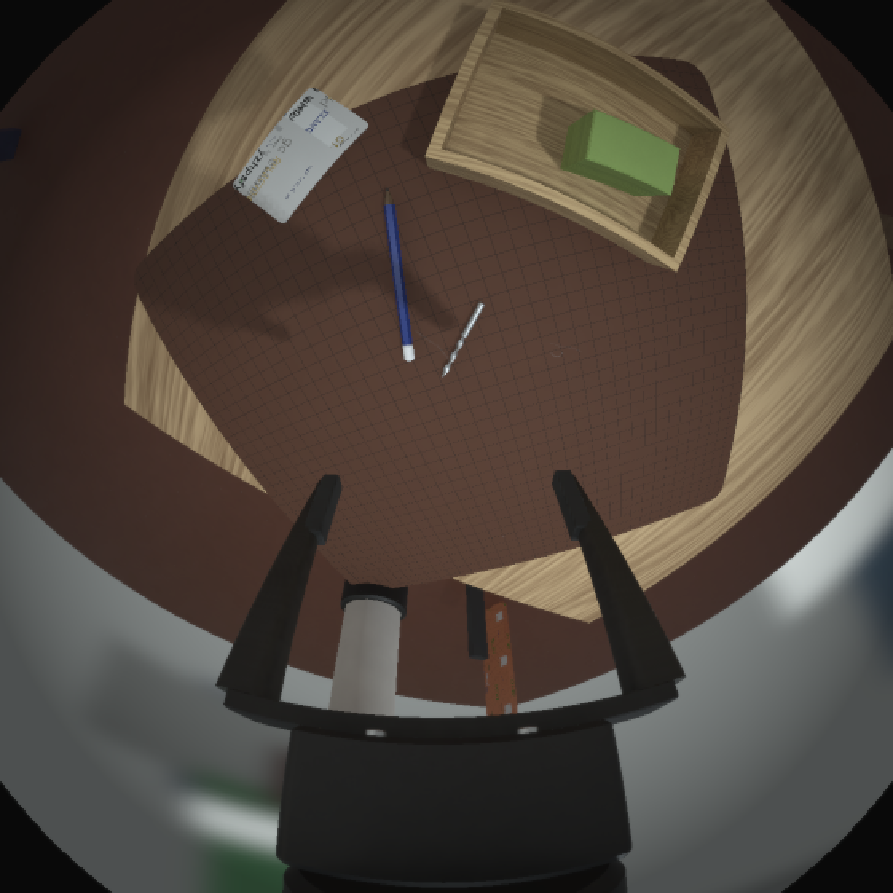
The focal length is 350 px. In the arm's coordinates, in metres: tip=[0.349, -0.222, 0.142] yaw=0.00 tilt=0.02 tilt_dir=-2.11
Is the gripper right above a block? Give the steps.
Block: at (619, 155)
Spot straight below the gripper: (446, 371)
Gap right in the picture ≈ 0.090 m
Gap up in the picture ≈ 0.150 m
Picture right, in the arm's axes = (cos(yaw), sin(yaw)) = (cos(0.00), sin(0.00)) = (1.000, 0.000)
Picture up, in the arm's axes = (-sin(yaw), cos(yaw)) = (0.000, 1.000)
Move = gap right × picture right + gap up × picture up = 0.090 × (1.000, 0.000) + 0.150 × (0.000, 1.000) = (0.090, 0.150) m
Goal = tip + move = (0.349, -0.222) + (0.090, 0.150) = (0.439, -0.072) m
Distance to move = √(0.090² + 0.150²) = 0.175 m
Lined up (within 0.02 m)? 0.175 ≥ 0.02, so no
